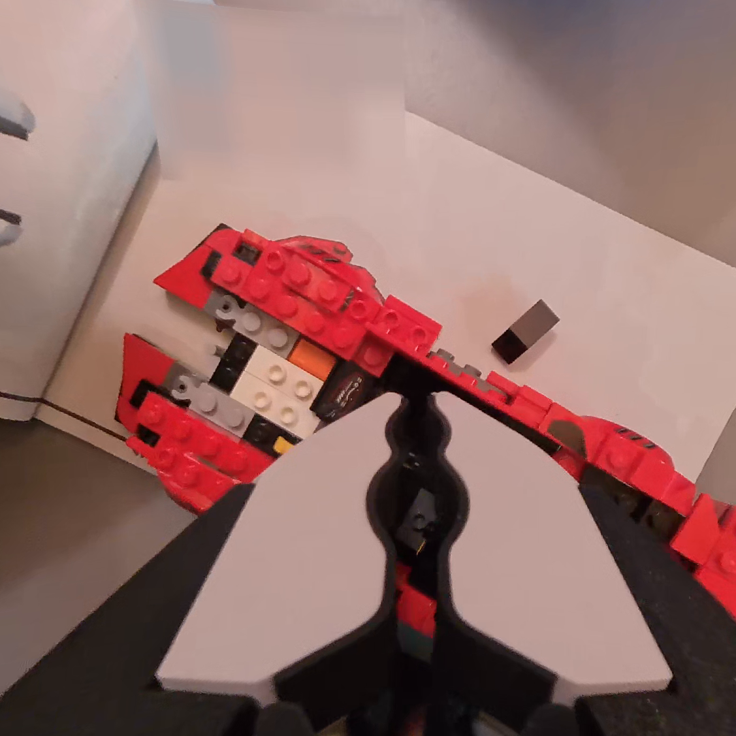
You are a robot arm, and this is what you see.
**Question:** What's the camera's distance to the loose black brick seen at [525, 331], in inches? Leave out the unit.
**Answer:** 5.6

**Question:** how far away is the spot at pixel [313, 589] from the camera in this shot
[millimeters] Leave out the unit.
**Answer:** 73

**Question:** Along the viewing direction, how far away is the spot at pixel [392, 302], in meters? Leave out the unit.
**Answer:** 0.137

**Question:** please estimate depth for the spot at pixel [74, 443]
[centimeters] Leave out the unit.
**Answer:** 16.7

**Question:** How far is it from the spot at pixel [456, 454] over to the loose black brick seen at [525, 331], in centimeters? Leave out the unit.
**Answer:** 5.7

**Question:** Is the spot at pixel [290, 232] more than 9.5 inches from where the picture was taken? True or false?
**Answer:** False.

